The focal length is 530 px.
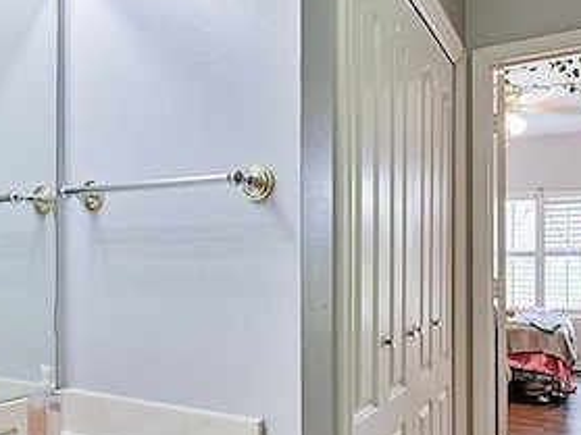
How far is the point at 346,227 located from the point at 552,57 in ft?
5.53

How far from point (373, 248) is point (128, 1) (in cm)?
85

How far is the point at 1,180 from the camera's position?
1.30m

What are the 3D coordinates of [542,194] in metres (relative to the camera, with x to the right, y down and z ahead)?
(2.99, -0.24, 6.49)

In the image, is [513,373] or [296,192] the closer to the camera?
[296,192]

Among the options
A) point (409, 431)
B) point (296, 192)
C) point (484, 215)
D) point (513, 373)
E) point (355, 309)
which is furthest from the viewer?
point (513, 373)

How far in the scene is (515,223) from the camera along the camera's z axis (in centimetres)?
663

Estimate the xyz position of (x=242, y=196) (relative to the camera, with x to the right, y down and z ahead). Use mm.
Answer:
(-100, -38, 1103)

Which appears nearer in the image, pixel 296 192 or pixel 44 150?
pixel 296 192

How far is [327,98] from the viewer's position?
44.3 inches

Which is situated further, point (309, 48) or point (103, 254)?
point (103, 254)

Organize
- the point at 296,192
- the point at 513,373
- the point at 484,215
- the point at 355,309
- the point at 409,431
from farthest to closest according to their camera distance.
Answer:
1. the point at 513,373
2. the point at 484,215
3. the point at 409,431
4. the point at 355,309
5. the point at 296,192

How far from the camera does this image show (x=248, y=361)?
107cm

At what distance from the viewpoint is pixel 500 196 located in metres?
2.47

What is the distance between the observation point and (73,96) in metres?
1.38

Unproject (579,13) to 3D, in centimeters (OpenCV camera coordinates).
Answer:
(118, -82, 229)

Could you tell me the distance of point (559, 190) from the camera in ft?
21.0

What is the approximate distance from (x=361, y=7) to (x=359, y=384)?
92 cm

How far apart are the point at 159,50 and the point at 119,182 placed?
1.04 feet

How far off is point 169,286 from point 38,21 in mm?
782

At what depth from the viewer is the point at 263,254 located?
3.51ft

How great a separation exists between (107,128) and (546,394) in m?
4.66

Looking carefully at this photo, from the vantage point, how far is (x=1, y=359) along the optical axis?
49.1 inches
